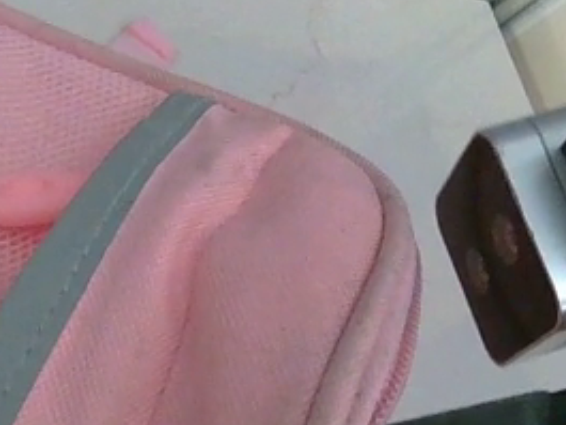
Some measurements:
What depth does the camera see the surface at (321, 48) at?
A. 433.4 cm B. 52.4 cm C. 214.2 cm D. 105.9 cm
B
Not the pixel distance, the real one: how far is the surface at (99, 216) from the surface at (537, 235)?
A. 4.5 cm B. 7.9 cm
B
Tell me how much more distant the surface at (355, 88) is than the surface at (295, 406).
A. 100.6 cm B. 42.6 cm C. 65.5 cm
B
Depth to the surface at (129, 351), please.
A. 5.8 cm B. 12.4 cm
B
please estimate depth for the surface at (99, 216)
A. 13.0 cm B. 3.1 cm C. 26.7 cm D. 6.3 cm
A
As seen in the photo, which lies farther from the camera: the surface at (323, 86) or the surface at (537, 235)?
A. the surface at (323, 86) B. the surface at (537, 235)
A
